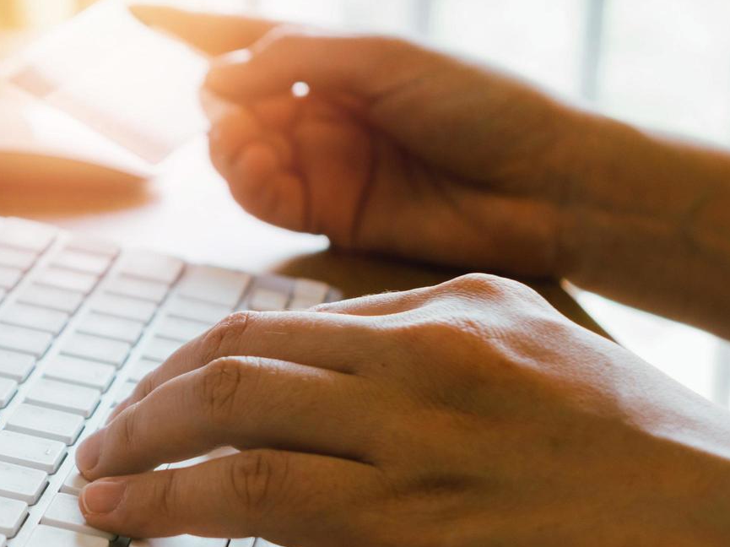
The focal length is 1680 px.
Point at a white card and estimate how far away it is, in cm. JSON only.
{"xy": [117, 80], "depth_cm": 53.2}
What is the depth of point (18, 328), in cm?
41.3
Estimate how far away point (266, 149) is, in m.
0.51
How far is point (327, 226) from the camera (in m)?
0.51
